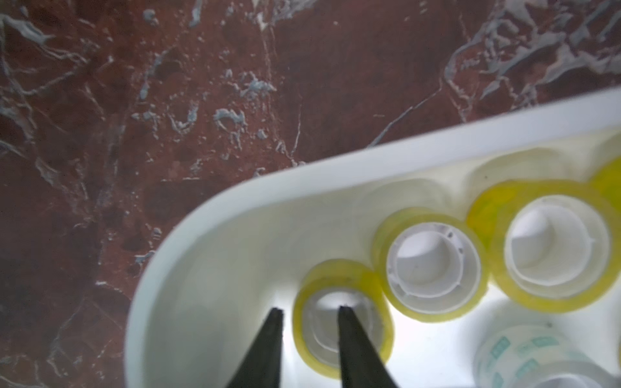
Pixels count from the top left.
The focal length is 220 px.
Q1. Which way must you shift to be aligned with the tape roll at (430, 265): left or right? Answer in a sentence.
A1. Measured against the claw, the tape roll at (430, 265) lies right.

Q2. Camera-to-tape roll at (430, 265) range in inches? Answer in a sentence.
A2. From the viewpoint of this photo, the tape roll at (430, 265) is 4.1 in away.

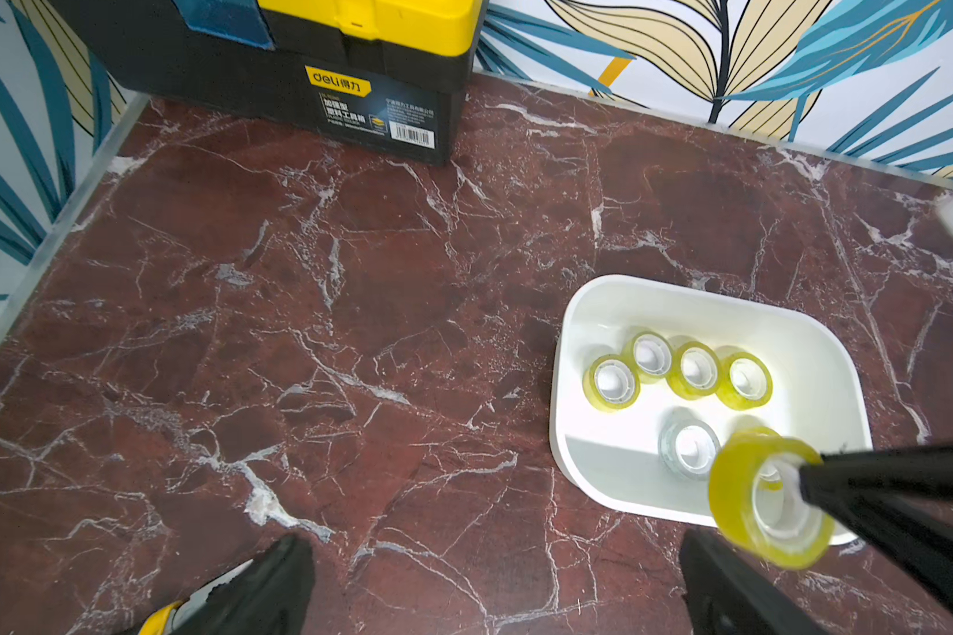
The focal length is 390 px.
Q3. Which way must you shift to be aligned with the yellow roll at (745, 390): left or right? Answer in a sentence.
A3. Measured against the claw, the yellow roll at (745, 390) lies right.

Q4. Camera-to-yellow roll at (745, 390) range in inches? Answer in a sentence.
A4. From the viewpoint of this photo, the yellow roll at (745, 390) is 14.0 in away.

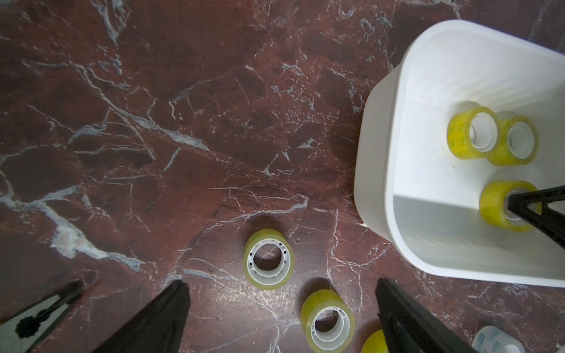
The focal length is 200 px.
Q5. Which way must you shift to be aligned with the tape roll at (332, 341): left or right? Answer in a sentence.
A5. Measured against the claw, the tape roll at (332, 341) lies right.

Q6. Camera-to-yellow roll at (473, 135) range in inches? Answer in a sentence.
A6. From the viewpoint of this photo, the yellow roll at (473, 135) is 7.8 in away.

